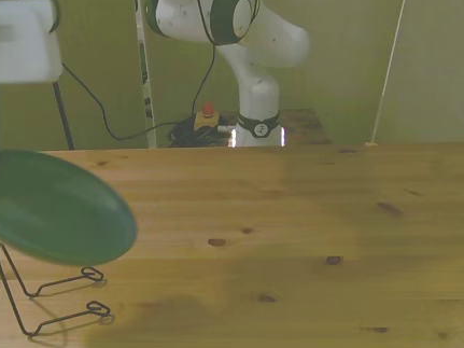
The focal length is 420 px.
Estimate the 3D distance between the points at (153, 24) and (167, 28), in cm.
3.2
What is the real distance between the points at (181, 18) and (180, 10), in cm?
1.5
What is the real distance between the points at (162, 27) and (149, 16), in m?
0.032
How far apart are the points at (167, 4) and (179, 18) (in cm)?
3.5
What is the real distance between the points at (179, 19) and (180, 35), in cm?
3.6
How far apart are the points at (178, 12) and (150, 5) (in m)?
0.066
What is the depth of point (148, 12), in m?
0.812
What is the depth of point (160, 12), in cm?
79.3
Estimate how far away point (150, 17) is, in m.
0.815
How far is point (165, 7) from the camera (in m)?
0.782
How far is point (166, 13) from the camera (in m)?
0.786
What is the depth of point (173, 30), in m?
0.805
